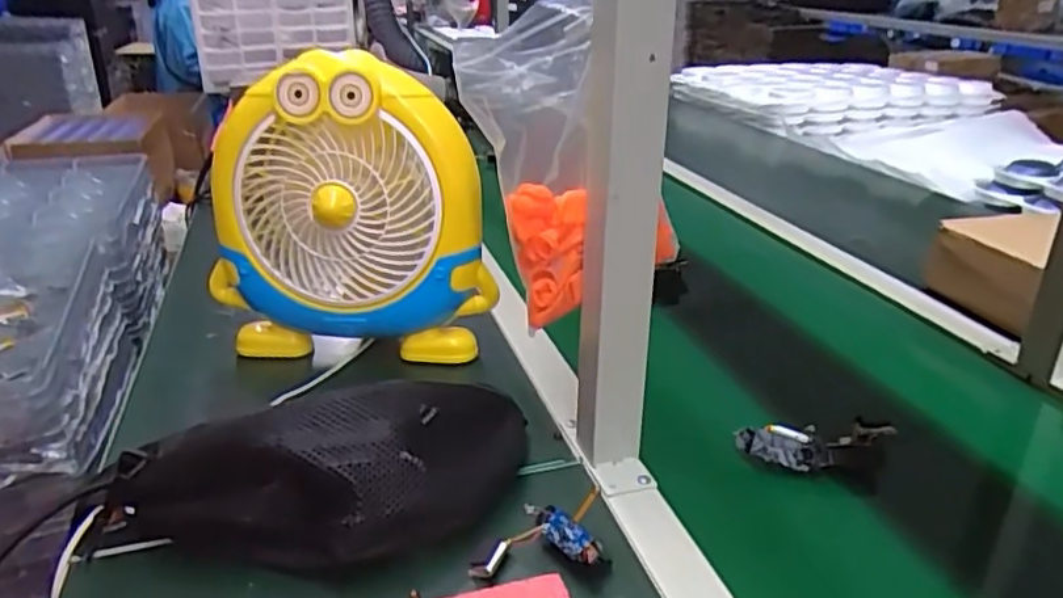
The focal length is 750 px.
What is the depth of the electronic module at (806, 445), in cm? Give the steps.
Opposite edges: (735, 444), (896, 433)
Physical span ≈ 12.4 cm
Span in the image = √((896 - 735)² + (444 - 433)²) = 161 px
Distance from the camera = focal length · physical span / span in the image = 750 · 12.4 / 161 = 57.8 cm
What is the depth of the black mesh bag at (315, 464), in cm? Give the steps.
Opposite edges: (121, 530), (527, 442)
Physical span ≈ 27.2 cm
Span in the image = √((527 - 121)² + (530 - 442)²) = 415 px
Distance from the camera = focal length · physical span / span in the image = 750 · 27.2 / 415 = 49.2 cm
